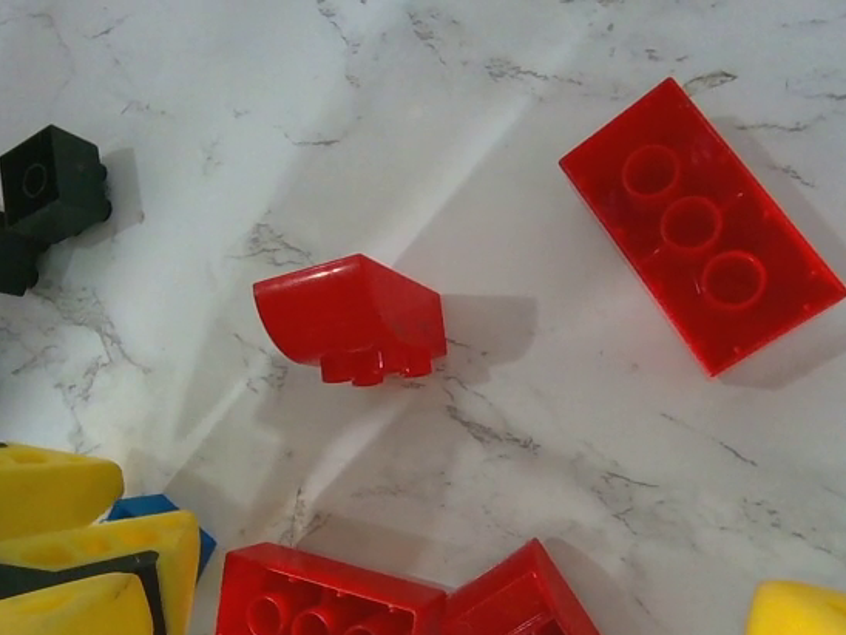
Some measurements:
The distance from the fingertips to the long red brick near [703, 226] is 10.2 cm.
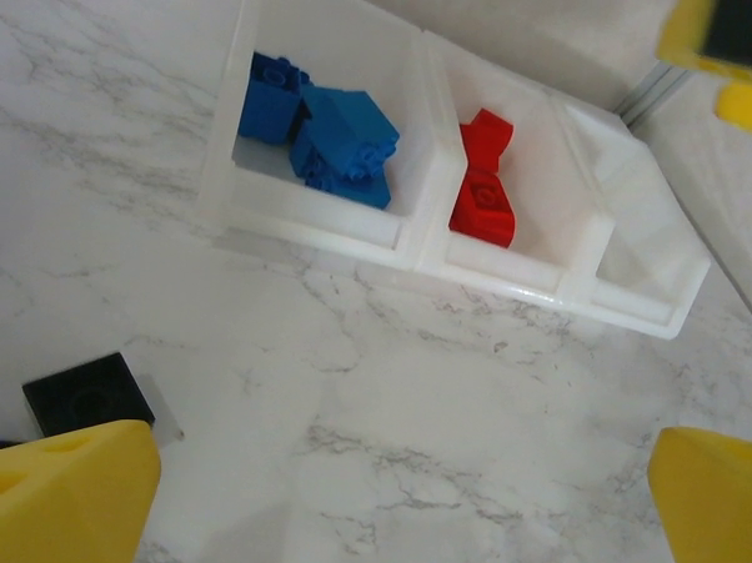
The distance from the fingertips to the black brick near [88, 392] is 13.6 cm.
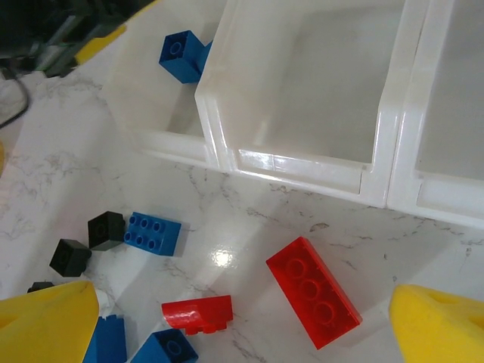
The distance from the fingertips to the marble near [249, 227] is 15.7 cm.
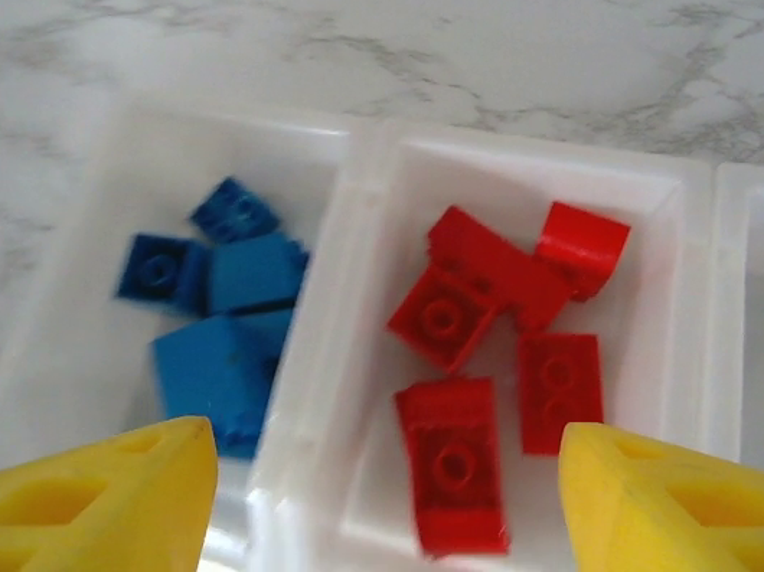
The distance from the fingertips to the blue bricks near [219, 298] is 17.6 cm.
